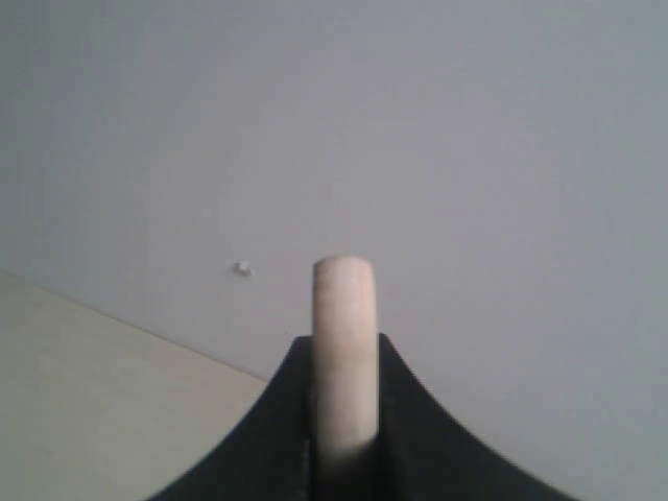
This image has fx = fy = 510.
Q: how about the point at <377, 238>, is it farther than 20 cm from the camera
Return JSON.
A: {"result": true}
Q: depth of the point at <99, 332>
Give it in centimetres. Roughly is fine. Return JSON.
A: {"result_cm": 66}
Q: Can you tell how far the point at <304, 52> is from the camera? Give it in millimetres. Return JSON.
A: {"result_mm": 461}
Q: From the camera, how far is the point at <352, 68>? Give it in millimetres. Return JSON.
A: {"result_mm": 440}
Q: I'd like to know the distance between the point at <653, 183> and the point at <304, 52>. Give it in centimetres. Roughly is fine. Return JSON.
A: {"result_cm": 29}
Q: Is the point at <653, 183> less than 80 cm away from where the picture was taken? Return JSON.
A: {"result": true}
